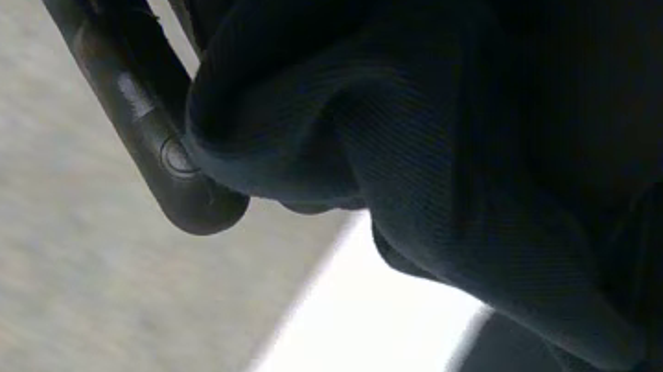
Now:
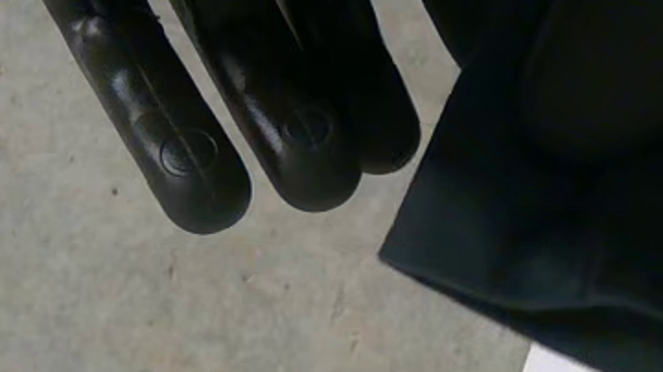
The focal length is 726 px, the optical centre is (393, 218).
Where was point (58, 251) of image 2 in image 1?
out of view
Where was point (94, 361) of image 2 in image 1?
out of view
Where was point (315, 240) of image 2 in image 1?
[137, 187]
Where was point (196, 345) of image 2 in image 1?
[6, 249]
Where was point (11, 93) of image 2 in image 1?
out of view
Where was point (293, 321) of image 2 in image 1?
[100, 250]
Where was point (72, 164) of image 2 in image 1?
out of view
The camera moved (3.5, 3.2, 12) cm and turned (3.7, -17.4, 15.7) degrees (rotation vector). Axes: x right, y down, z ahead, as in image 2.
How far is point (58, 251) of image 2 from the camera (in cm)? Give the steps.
In image 1: out of view, so can't triangulate
Depth by eye ≈ 49.2 cm
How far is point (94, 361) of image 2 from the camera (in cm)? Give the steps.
In image 1: out of view, so can't triangulate
Depth by eye ≈ 49.1 cm
